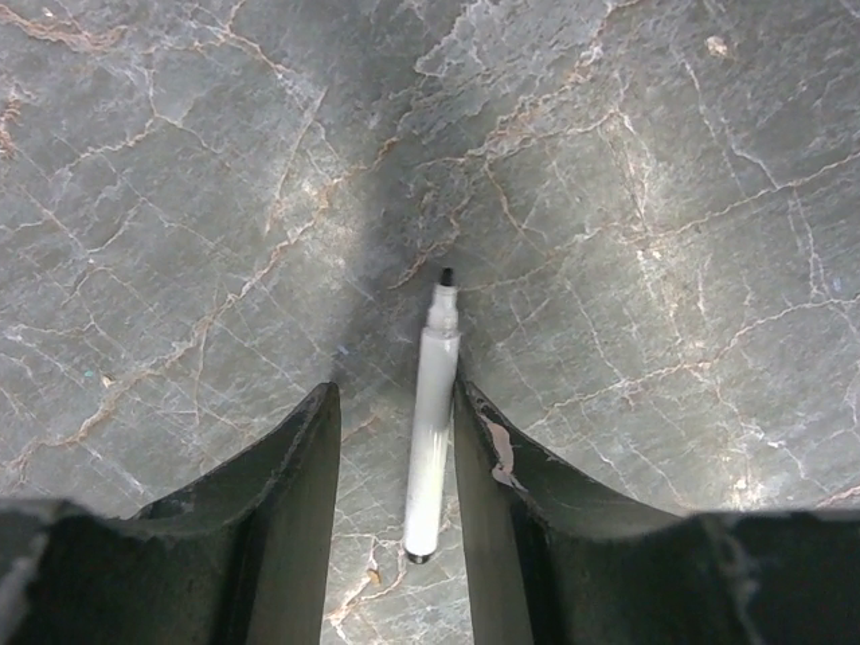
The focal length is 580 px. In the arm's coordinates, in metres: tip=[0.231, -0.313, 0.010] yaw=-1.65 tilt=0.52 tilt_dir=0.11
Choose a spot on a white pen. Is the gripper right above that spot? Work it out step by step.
White pen: at (438, 335)
Spot straight below the gripper: (397, 389)
Gap right in the picture ≈ 0.011 m
Gap up in the picture ≈ 0.018 m
Picture right, in the arm's axes = (cos(yaw), sin(yaw)) = (cos(-1.65), sin(-1.65)) = (-0.079, -0.997)
Picture up, in the arm's axes = (-sin(yaw), cos(yaw)) = (0.997, -0.079)
Move = gap right × picture right + gap up × picture up = 0.011 × (-0.079, -0.997) + 0.018 × (0.997, -0.079) = (0.017, -0.012) m
Goal = tip + move = (0.231, -0.313) + (0.017, -0.012) = (0.248, -0.325) m
Distance to move = √(0.017² + (-0.012)²) = 0.021 m
Lined up (within 0.02 m)? 0.021 ≥ 0.02, so no
